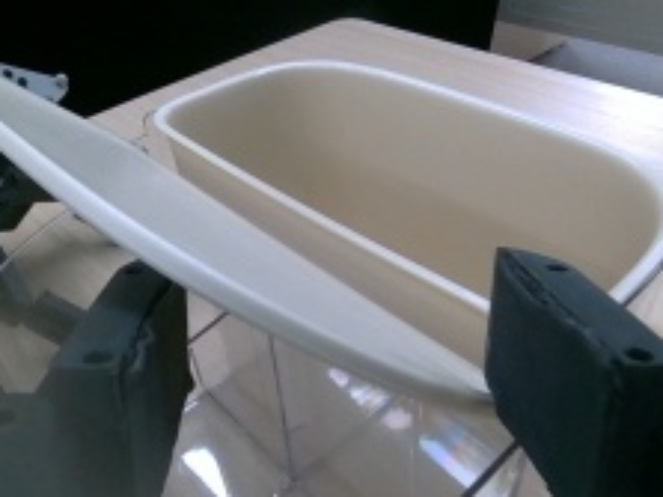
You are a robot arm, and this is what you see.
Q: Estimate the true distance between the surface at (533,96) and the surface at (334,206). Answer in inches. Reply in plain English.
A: That's roughly 12.7 inches.
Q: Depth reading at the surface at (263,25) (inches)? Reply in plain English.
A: 41.8 inches or so.
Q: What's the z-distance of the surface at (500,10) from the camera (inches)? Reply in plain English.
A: The surface at (500,10) sits about 76.7 inches away.
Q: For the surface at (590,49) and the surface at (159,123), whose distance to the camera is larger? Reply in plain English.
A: The surface at (590,49) is further away.
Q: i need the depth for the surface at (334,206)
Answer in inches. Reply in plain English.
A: Roughly 10.6 inches from the viewpoint.
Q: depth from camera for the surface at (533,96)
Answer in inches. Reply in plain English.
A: About 20.8 inches.
